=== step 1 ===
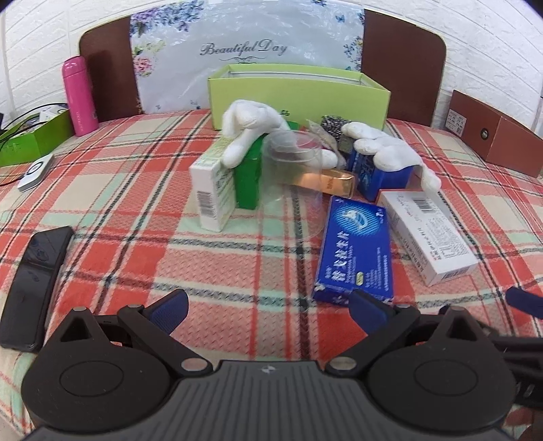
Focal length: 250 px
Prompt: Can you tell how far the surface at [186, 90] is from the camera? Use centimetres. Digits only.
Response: 46.5

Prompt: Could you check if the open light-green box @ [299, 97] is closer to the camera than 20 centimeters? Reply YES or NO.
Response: NO.

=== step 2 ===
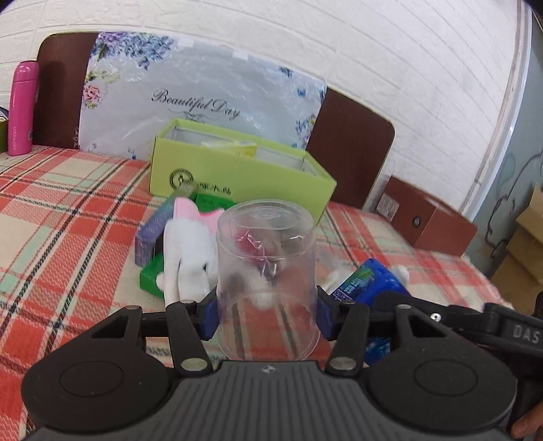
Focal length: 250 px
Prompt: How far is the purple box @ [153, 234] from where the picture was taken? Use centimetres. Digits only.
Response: 22.0

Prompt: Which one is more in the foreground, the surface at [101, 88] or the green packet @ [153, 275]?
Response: green packet @ [153, 275]

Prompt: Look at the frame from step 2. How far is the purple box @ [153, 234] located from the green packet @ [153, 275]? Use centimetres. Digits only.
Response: 4.0

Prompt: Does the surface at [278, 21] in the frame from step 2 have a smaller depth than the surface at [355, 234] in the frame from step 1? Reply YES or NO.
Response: NO.

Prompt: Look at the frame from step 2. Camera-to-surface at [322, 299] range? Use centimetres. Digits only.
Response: 12.1

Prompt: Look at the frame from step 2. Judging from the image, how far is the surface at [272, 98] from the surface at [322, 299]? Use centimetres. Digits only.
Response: 43.0

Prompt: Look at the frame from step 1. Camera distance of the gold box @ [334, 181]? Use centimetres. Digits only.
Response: 23.6

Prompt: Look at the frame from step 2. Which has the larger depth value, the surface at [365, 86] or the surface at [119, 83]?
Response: surface at [365, 86]

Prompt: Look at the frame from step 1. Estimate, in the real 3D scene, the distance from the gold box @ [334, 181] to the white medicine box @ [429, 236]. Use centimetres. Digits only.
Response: 10.6

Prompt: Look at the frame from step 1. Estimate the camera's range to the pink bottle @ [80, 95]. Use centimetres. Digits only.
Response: 38.7

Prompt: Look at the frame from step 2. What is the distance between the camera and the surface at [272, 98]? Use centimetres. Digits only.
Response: 44.0

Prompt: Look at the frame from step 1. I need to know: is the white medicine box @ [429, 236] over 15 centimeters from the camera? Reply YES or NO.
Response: YES.

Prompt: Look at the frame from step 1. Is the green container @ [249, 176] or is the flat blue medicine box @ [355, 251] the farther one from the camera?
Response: green container

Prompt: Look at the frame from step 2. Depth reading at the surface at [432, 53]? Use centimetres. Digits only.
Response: 43.4

